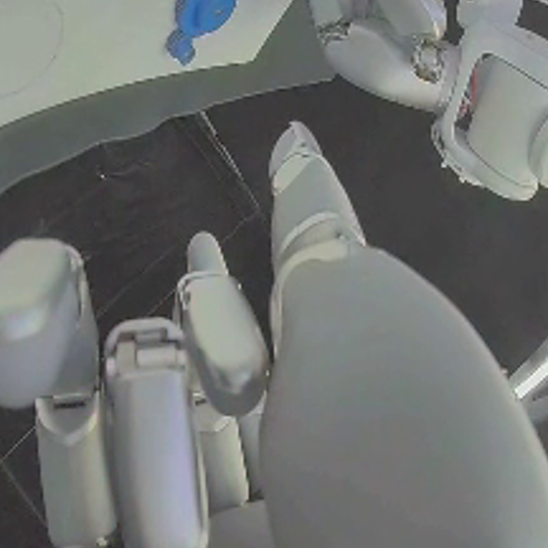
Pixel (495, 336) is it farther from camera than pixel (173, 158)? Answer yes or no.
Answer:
yes
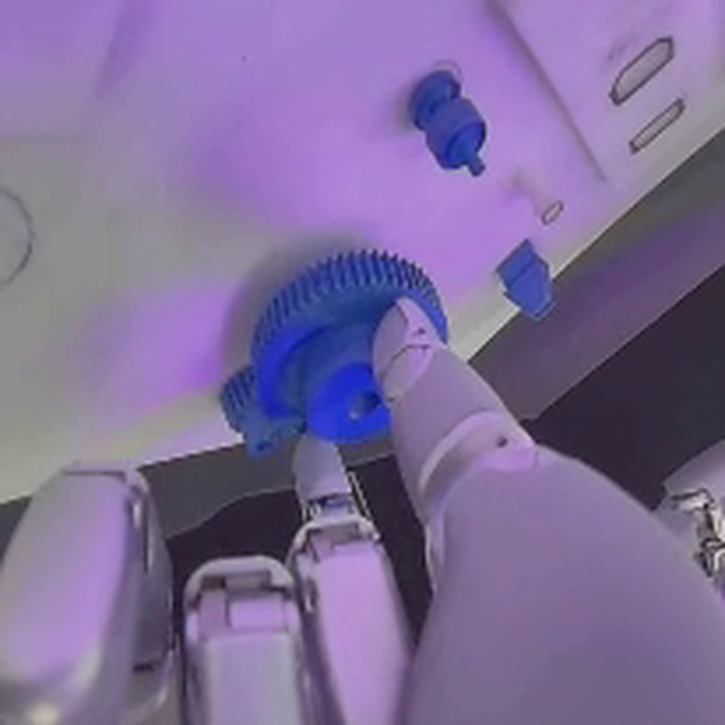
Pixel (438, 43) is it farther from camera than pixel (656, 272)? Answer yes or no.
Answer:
no
